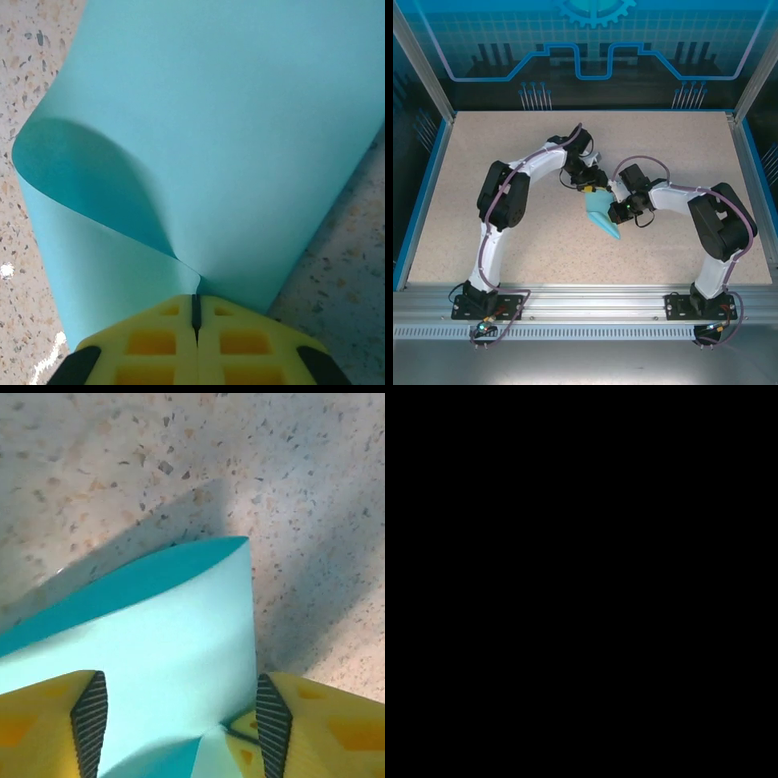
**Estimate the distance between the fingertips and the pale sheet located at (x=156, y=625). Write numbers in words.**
Three centimetres.

